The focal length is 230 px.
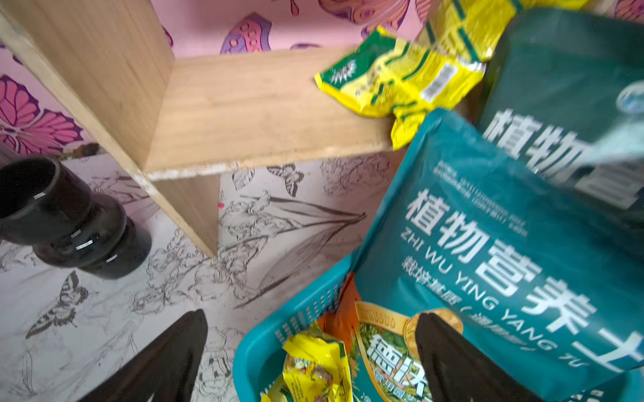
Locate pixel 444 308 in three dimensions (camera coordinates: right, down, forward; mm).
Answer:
(104, 82, 177)

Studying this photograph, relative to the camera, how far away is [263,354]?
24.4cm

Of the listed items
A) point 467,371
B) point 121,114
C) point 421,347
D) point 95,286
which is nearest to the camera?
point 467,371

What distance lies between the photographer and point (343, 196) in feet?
1.483

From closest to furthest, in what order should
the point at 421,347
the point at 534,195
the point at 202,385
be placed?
the point at 421,347
the point at 534,195
the point at 202,385

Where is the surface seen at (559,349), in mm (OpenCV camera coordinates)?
(160, 92, 145)

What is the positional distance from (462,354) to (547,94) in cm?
21.0

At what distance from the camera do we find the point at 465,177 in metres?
0.186

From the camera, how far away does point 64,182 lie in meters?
0.258

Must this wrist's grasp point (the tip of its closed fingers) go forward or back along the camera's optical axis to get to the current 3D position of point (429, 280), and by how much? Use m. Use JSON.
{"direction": "forward", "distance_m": 0.084}

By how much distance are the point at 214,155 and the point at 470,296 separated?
24.0 cm

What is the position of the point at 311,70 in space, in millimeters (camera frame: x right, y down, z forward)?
(-1, -155, 294)

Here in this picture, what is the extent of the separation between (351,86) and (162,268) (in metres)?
0.387

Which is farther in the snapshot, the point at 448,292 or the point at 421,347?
the point at 448,292

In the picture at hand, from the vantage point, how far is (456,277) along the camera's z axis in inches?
6.65

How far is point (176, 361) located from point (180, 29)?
1.588 feet

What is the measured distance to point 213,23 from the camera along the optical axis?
1.293ft

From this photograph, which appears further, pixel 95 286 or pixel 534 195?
pixel 95 286

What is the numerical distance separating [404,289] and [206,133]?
0.234m

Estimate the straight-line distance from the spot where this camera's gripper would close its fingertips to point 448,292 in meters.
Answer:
0.131

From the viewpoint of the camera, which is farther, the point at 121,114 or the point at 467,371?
the point at 121,114

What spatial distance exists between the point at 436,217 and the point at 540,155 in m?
0.093

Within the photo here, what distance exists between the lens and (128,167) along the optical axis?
200 mm

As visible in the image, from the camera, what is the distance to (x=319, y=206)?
0.439 meters

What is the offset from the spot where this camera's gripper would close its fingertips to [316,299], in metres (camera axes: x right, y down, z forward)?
(0.005, 0.063, 0.171)

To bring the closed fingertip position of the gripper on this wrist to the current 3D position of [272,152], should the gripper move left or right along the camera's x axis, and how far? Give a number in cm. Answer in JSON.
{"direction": "left", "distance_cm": 3.8}

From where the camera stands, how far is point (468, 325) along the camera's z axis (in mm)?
174
